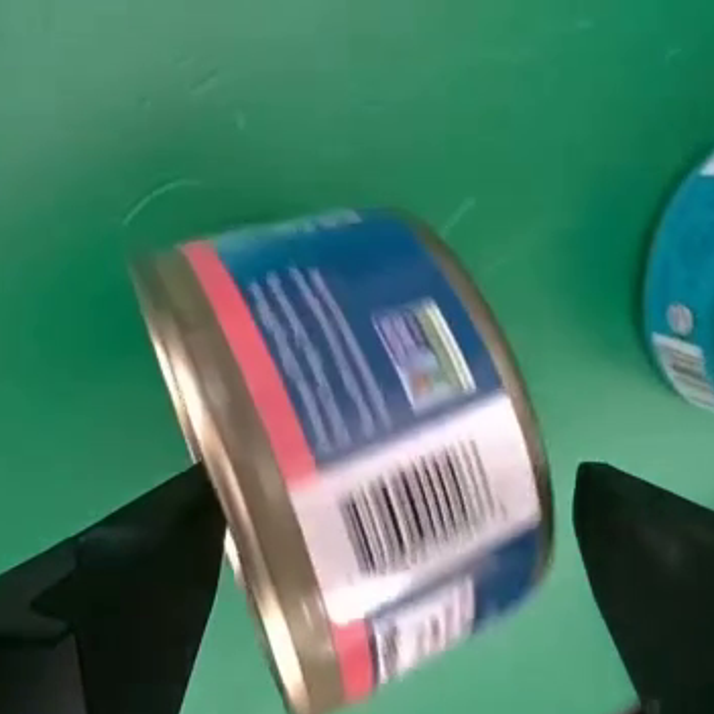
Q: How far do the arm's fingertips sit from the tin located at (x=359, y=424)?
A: 2.7 cm.
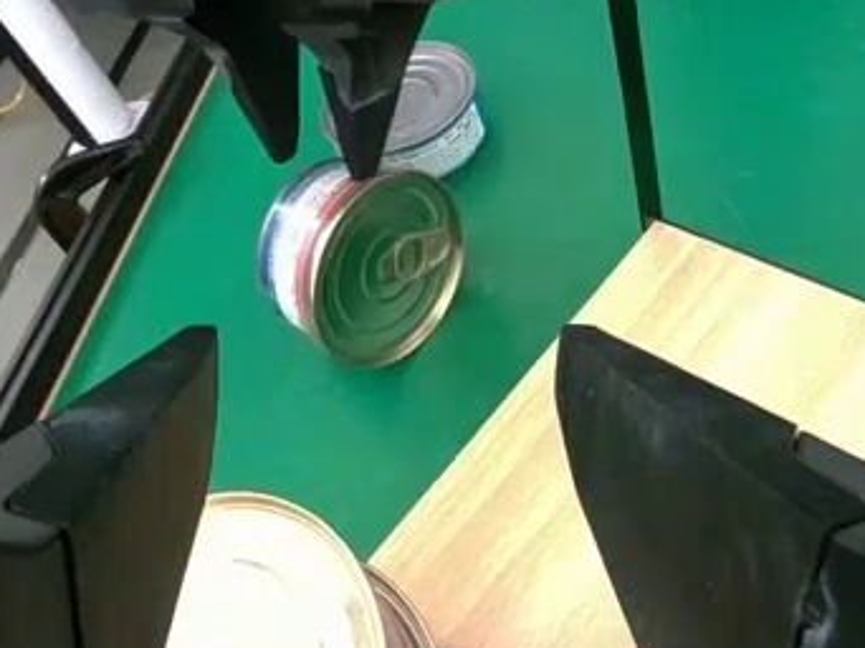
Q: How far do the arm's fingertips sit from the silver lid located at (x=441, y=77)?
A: 31.7 cm.
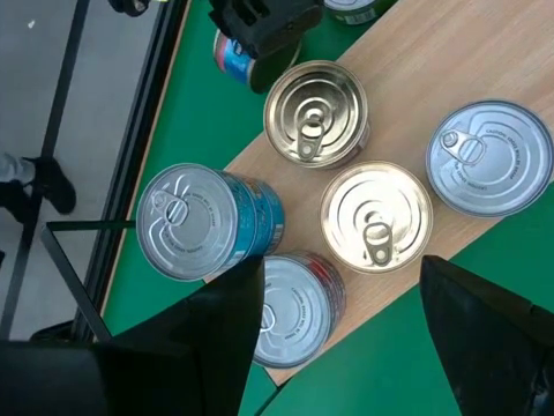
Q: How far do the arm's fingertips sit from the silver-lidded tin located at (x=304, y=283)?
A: 17.3 cm.
